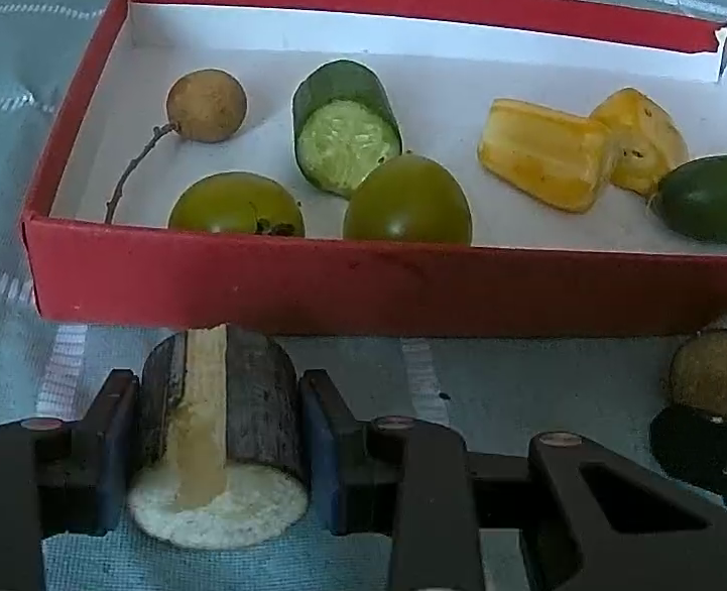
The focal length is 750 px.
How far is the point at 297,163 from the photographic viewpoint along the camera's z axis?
0.255 meters

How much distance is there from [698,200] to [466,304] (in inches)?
4.32

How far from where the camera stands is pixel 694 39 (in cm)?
35.7

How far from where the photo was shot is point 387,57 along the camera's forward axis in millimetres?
331

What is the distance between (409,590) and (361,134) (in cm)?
17.6

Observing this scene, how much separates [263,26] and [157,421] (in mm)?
239

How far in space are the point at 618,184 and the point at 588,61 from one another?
0.106 m

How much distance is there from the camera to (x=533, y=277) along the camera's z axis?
0.187 meters

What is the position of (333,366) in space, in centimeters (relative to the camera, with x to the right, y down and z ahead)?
(-0.7, 1.8, 19.1)

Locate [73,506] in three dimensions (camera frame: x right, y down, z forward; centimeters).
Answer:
(-3.8, 3.0, 9.4)

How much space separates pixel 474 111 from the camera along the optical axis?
302 millimetres

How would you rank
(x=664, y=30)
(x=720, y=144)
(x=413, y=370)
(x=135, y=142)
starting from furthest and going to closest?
(x=664, y=30)
(x=720, y=144)
(x=135, y=142)
(x=413, y=370)

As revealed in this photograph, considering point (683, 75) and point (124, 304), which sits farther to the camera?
point (683, 75)

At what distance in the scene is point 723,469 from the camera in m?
0.147

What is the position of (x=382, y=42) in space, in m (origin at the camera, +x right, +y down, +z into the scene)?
(0.011, -0.114, 0.332)

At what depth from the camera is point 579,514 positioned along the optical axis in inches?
3.22

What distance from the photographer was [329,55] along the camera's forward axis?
326 millimetres

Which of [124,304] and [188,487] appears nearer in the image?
[188,487]

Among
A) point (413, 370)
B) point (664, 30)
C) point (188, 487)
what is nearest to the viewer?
point (188, 487)

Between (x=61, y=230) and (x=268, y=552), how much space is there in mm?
88

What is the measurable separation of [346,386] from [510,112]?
0.126 m

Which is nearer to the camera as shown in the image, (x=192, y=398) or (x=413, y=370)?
(x=192, y=398)

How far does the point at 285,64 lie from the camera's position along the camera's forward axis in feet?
1.033
